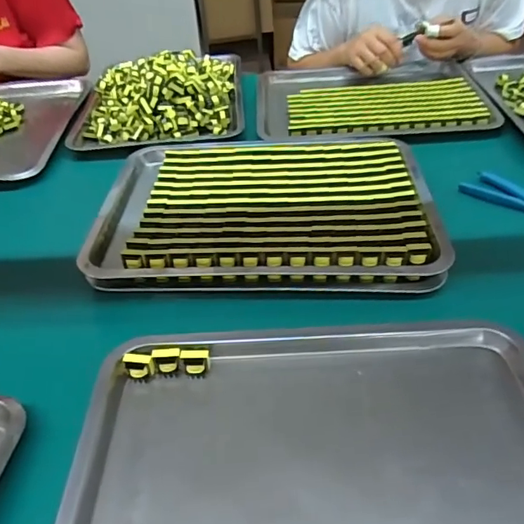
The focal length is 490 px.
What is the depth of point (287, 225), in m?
0.587
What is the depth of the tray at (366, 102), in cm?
89.0
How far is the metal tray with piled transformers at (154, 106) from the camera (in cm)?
91.1
